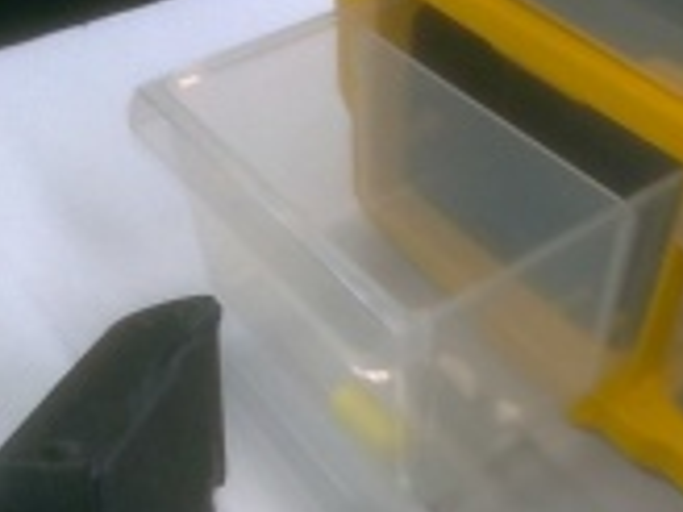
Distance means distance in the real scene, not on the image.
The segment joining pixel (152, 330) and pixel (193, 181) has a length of 15.2 cm.
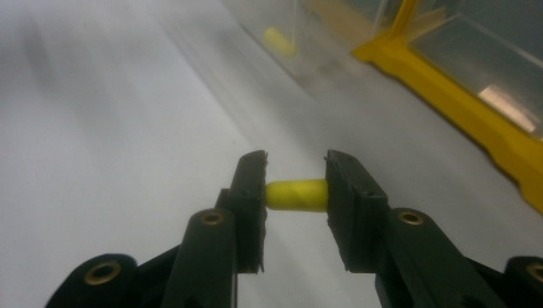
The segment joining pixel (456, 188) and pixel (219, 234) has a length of 16.7 cm.
